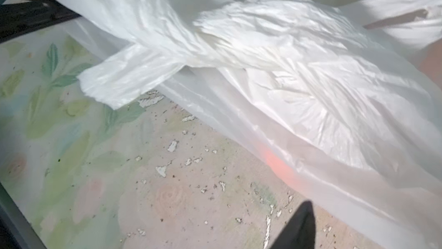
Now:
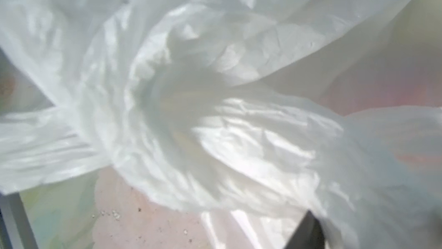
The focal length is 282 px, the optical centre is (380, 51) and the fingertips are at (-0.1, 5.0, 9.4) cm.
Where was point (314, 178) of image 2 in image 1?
[290, 38]
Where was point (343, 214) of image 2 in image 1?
[315, 55]
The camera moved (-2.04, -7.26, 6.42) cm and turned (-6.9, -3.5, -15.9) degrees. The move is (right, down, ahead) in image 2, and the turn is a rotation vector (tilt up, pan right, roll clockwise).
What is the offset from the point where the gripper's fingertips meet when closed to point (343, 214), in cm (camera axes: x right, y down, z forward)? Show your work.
In image 1: (315, 55)
Lens distortion: small
With the camera's turn undone = (315, 55) rotated by (6.9, 3.5, 15.9) degrees = (338, 6)
Shift in y = 6 − 214 = -208 px
Pixels from centre = 6 − 51 = -45 px
Depth = (focal length × move down − pixels from centre × move ahead) ÷ shift = (282 × (-7.26) − (-45) × 6.42) ÷ (-208) = (-2047.32 − (-288.9)) ÷ (-208) = -1758.42 ÷ (-208) = 8.5 cm
Right of the camera ≈ -1.1 cm
Down from the camera ≈ 4.6 cm
Offset = (right, down, depth) − fingertips = (-1.1, 4.6, 8.5) − (-0.1, 5.0, 9.4) = (-1.0, -0.4, -0.9) cm
Is that point where the fingertips would close? yes
